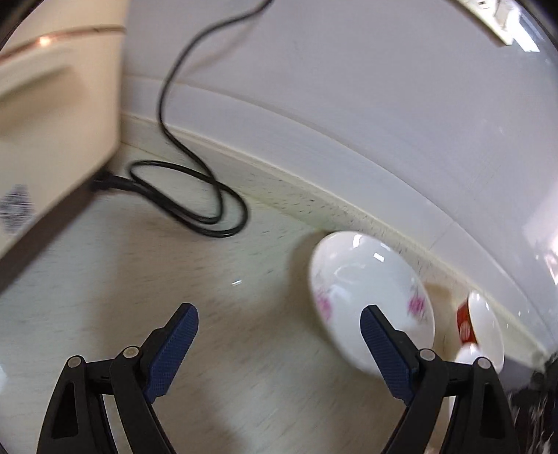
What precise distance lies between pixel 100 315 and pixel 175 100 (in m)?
0.207

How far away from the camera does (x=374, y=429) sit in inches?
3.68

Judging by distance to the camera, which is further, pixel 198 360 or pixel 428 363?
pixel 198 360

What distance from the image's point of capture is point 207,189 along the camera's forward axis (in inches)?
7.91

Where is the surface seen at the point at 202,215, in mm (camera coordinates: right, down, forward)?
(-62, -9, 176)

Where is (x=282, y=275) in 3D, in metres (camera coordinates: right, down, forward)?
(0.002, 0.035, 0.164)

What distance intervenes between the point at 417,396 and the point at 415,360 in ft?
0.061

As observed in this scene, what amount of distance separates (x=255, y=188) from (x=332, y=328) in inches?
5.69

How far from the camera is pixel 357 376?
122mm

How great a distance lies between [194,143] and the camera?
0.207 m

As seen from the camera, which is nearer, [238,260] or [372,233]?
[238,260]

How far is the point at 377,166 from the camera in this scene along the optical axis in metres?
0.191

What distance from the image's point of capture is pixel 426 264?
0.219m

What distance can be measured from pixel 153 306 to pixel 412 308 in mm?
221

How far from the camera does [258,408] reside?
0.091 m

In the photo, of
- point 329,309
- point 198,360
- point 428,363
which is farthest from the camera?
point 329,309

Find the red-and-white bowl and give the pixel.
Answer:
[479,321]

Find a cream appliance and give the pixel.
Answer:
(43, 119)

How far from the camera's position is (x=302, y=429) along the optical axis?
87mm

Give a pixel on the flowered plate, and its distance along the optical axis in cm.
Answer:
[370,295], 18.1 cm
